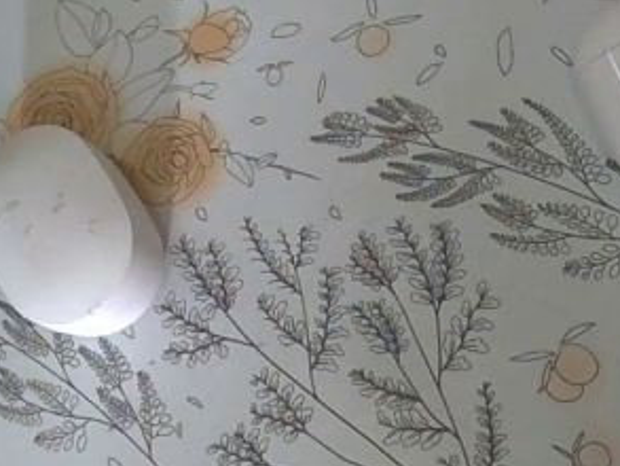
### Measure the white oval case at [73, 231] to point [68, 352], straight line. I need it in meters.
0.041 meters

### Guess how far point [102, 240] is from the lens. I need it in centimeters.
20.2 centimeters

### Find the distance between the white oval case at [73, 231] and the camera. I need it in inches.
8.0 inches

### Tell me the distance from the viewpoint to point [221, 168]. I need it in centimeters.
22.8 centimeters

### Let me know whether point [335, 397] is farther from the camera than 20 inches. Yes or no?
no

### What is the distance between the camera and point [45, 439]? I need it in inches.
8.6 inches

